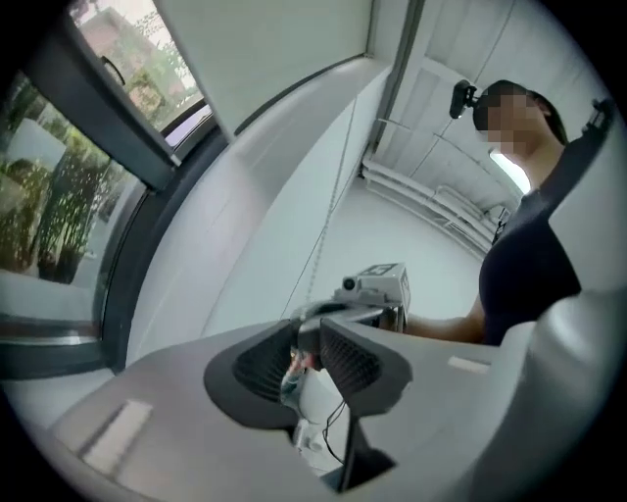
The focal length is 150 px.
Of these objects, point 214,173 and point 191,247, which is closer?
point 191,247

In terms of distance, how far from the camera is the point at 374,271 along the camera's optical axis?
0.690ft

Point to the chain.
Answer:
(335,186)

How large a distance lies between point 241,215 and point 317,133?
0.865 feet

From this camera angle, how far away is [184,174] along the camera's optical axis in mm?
265

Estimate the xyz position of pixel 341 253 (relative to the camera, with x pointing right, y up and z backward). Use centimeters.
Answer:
(38.0, -5.4, -176.7)

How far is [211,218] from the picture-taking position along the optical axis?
0.876ft

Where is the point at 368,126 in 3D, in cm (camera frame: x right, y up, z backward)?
(49.4, 102.7, -98.5)

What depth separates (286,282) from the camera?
2.352ft

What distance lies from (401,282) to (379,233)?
6.132 feet

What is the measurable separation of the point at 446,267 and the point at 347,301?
97.42 inches

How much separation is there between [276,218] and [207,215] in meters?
0.149

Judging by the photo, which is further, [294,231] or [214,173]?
[294,231]

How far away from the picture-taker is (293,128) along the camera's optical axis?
315 millimetres

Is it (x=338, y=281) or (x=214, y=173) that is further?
(x=338, y=281)

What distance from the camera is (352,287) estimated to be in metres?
0.202

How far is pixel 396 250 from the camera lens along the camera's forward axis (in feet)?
5.813

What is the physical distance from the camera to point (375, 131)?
1417 millimetres
